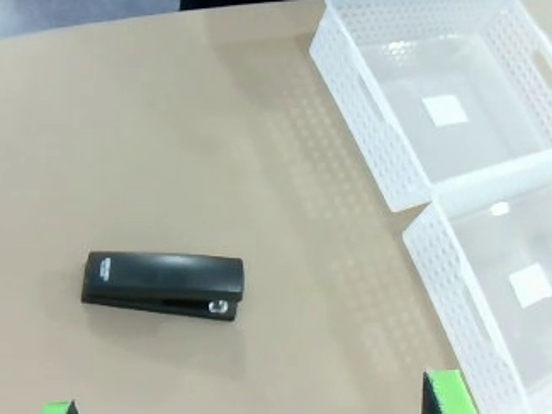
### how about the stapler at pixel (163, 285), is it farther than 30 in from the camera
No.

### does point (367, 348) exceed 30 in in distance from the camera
No.

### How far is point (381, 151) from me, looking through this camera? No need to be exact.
22 in.

